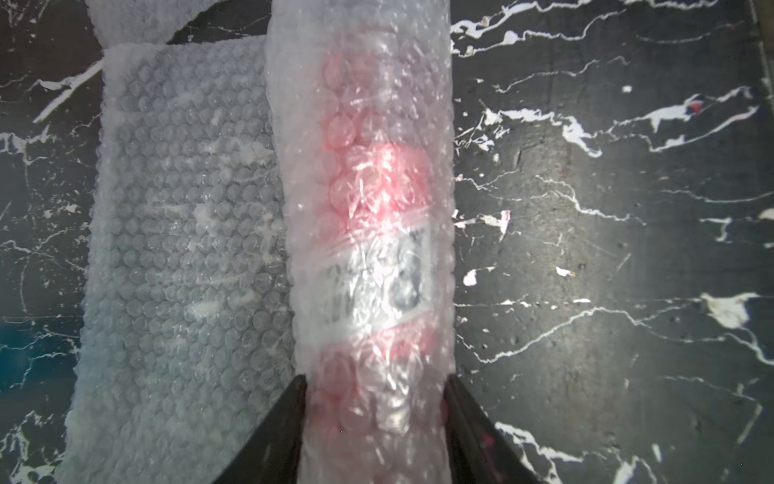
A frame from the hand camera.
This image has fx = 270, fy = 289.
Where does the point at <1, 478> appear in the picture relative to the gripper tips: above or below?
Below.
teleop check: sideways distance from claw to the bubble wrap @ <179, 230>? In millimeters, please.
124 millimeters left.
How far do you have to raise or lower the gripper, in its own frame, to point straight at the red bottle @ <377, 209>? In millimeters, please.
57 millimeters up.
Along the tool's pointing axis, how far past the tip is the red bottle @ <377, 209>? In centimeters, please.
About 1.6 centimeters.
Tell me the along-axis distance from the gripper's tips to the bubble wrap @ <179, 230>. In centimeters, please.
About 9.1 centimeters.
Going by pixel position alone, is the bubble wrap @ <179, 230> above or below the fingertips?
Above.
